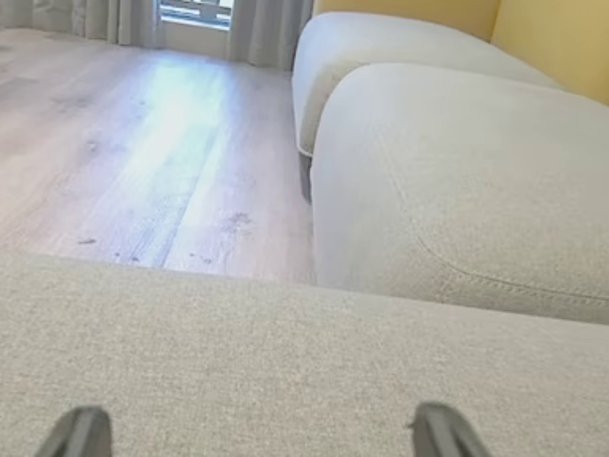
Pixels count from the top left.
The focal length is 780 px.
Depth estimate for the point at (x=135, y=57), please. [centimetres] Approx. 336.3 cm.
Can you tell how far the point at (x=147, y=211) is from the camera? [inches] Approx. 63.9 in.
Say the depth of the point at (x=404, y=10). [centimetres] Approx. 279.3 cm.
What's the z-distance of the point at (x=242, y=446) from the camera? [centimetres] Approx. 26.7 cm.
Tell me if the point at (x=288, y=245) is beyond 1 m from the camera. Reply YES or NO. YES.
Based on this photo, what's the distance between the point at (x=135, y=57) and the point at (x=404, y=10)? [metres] Approx. 1.184 m.
